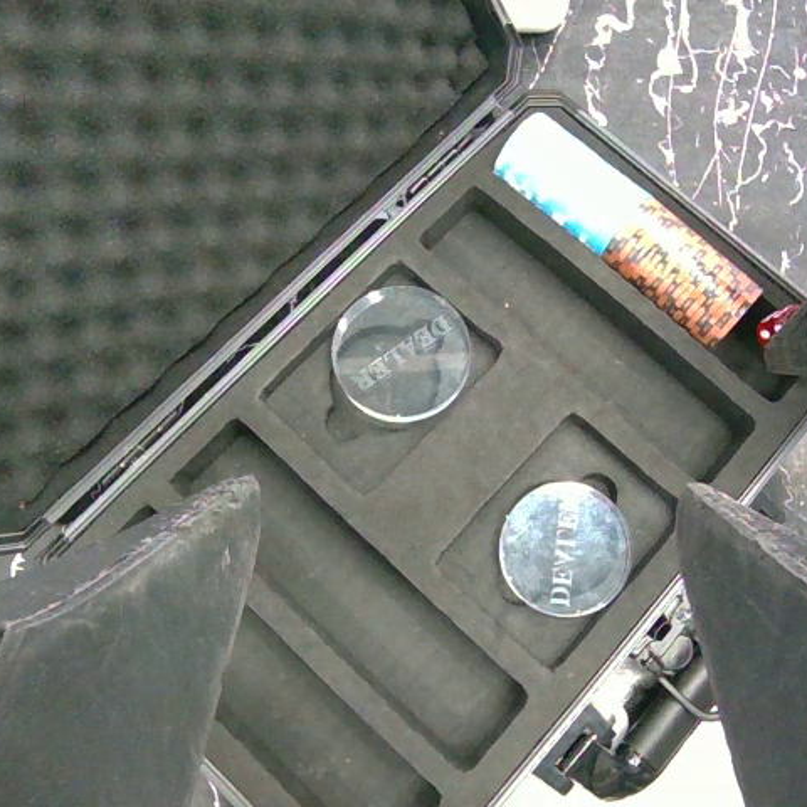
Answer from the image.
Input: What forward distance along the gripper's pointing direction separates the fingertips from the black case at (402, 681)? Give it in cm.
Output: Around 2.8 centimetres forward.
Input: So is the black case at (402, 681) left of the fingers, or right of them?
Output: I'd say left.
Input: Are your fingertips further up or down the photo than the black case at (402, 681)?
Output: In the photo, the fingertips appear further up.
